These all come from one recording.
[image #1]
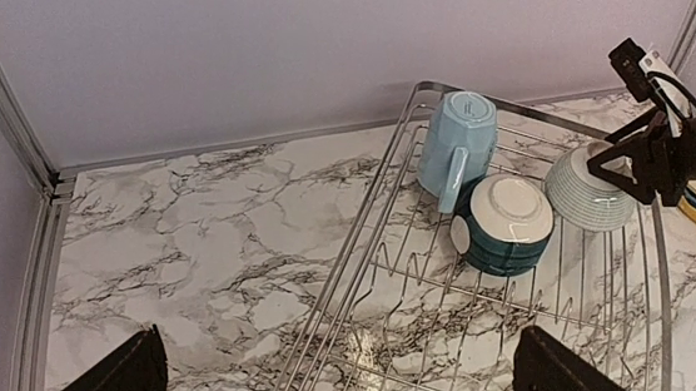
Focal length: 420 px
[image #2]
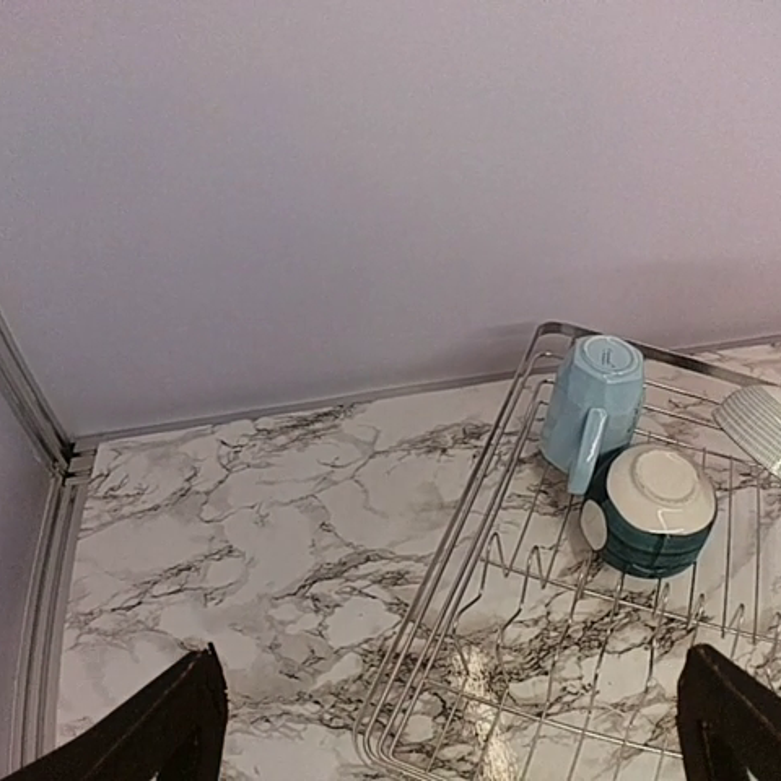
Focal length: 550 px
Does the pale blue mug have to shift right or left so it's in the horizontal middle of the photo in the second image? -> left
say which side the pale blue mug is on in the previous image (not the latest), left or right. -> right
